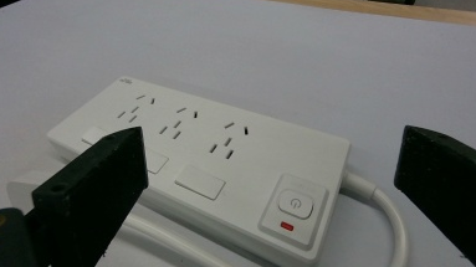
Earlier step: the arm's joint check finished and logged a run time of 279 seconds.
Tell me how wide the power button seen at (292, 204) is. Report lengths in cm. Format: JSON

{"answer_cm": 1.3}

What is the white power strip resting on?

A pale, flat tabletop

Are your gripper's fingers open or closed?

Open

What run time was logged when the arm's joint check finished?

The joint check logged a run time of 279 seconds.

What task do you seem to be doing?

I seem to be reaching toward a power strip, perhaps to press its switch or plug something in.

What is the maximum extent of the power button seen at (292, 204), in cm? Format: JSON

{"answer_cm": 1.8}

